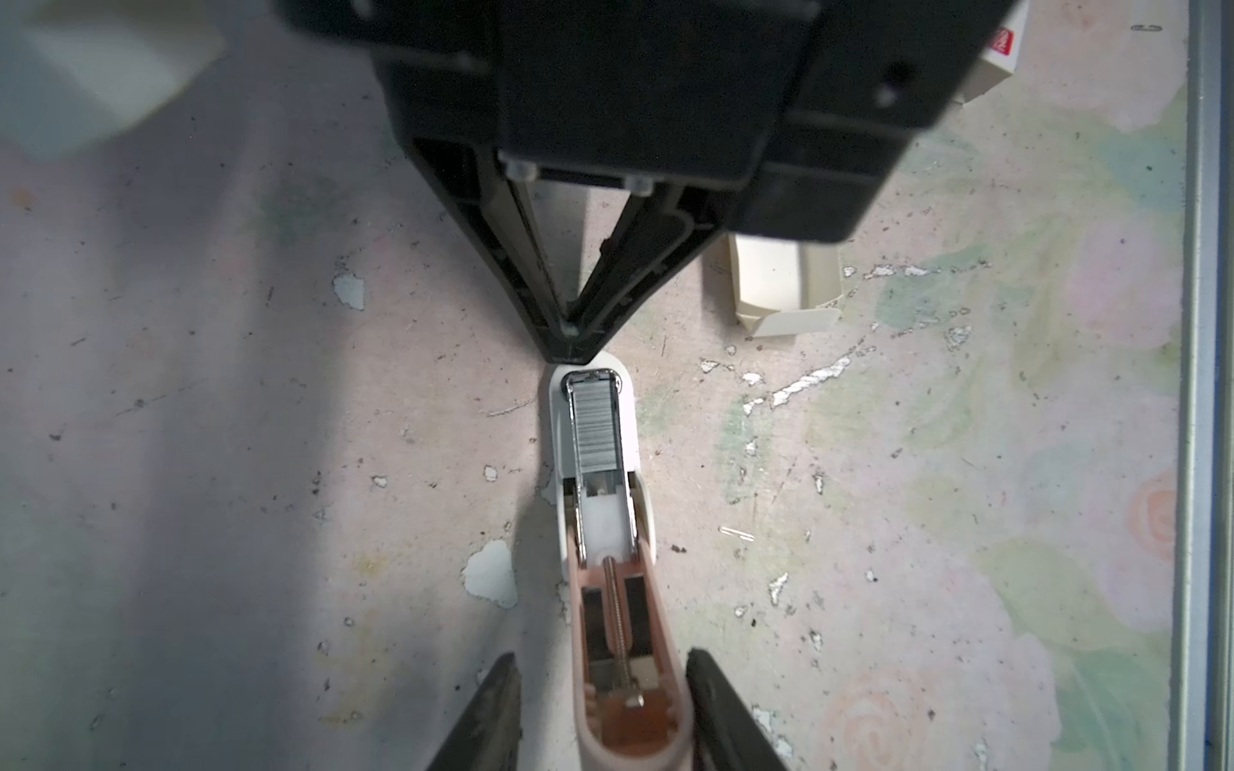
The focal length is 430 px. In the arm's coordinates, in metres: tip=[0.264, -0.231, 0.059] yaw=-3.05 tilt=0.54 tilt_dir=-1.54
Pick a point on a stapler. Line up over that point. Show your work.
Stapler: pixel (605, 514)
Going straight down, the gripper lands at: (596, 666)
Gap right in the image ≈ 0.004 m
Gap up in the image ≈ 0.027 m
Image right, in the arm's axes = (cos(yaw), sin(yaw)) = (cos(-3.05), sin(-3.05)) = (-0.996, -0.091)
Image up, in the arm's axes = (-sin(yaw), cos(yaw)) = (0.091, -0.996)
Move = gap right × image right + gap up × image up = 0.004 × (-0.996, -0.091) + 0.027 × (0.091, -0.996) = (-0.002, -0.027) m
Target = tip + move = (0.264, -0.231) + (-0.002, -0.027) = (0.262, -0.258) m
Distance to move = √((-0.002)² + (-0.027)²) = 0.027 m
Lined up before the move (within 0.02 m)? 0.027 ≥ 0.02, so no
